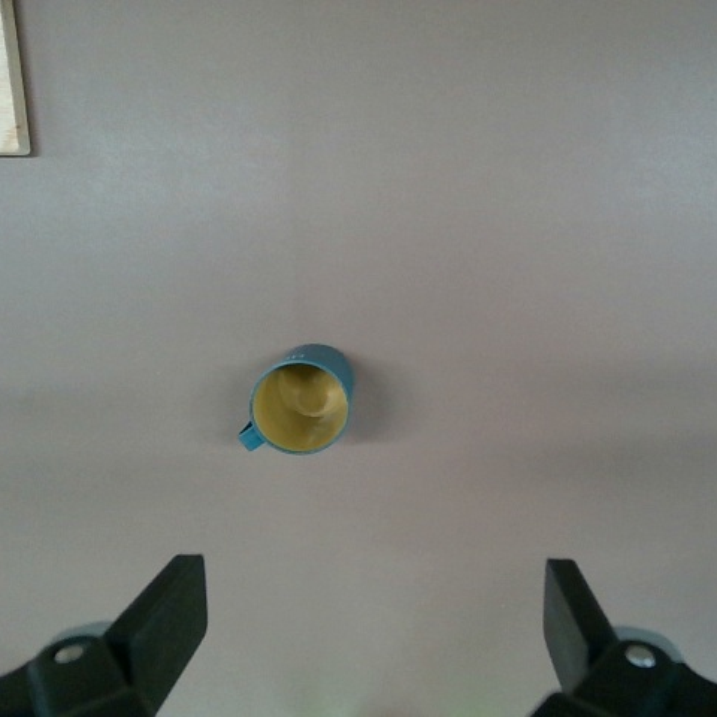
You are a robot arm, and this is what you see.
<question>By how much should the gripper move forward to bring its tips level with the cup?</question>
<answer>0.407 meters</answer>
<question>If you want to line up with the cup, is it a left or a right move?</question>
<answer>left</answer>
